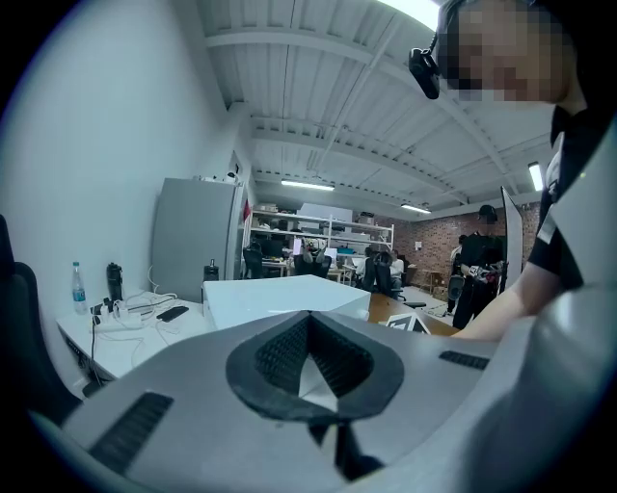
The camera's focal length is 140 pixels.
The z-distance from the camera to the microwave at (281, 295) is 0.4 meters.
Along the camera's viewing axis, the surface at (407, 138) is 1.7 meters out.
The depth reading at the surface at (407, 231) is 5.0 meters.
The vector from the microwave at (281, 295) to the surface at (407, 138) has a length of 2.7 meters.
